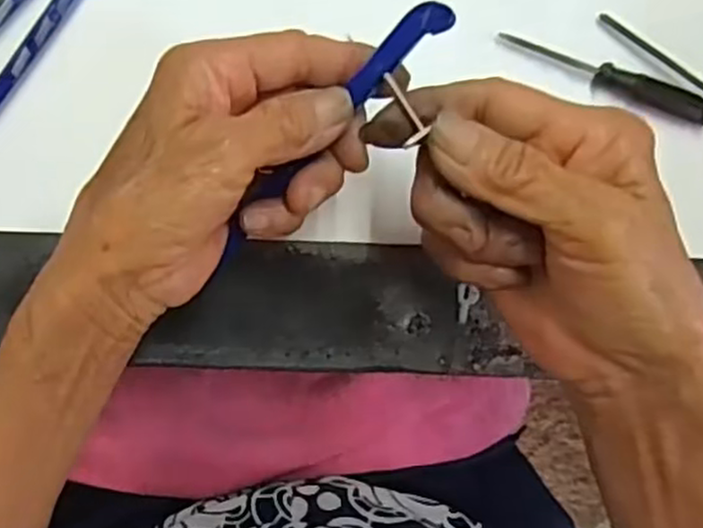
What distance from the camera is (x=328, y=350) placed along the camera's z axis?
11.77 inches

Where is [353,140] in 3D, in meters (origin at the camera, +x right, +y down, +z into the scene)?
(-0.002, -0.042, 0.256)

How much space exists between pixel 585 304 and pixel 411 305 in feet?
0.275

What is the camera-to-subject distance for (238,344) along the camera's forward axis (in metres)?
0.288

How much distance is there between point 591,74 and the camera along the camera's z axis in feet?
1.102

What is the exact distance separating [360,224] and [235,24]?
0.099 metres

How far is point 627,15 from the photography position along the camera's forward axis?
341 mm

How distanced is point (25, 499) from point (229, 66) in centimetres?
16.3

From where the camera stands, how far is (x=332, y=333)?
300mm

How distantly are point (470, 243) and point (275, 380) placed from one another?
0.483ft

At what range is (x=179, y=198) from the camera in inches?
8.05

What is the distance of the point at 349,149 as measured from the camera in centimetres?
25.6

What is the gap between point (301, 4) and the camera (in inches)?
12.17

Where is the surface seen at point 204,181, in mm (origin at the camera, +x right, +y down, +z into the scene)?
(-44, -24, 207)

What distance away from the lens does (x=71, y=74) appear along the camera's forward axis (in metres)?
0.280

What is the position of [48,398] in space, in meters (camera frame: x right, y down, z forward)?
(-0.098, 0.044, 0.217)

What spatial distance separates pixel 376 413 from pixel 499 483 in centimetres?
17.5
